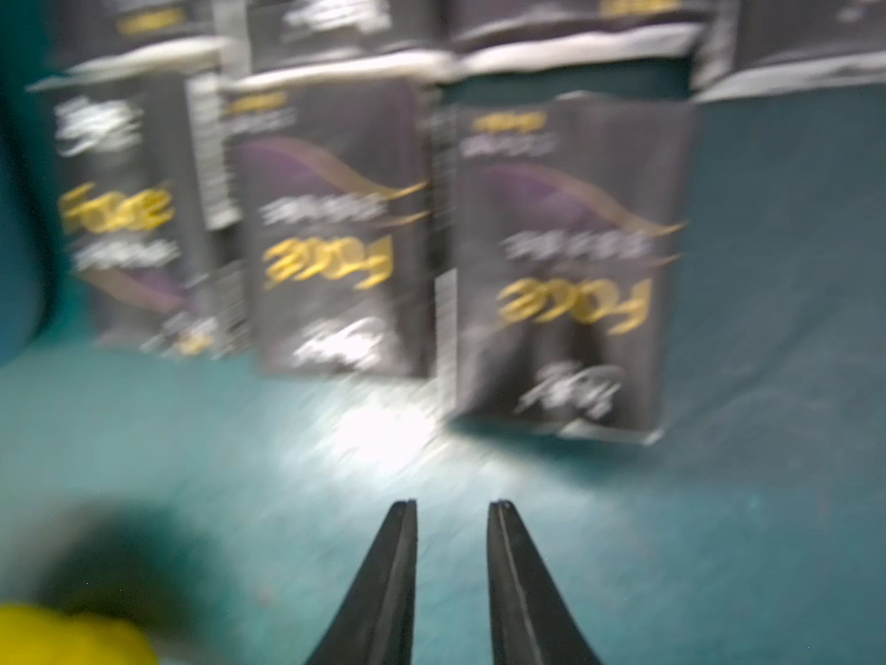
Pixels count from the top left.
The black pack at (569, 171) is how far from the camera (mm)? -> 76 mm.
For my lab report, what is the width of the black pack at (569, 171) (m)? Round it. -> Just about 0.04 m.
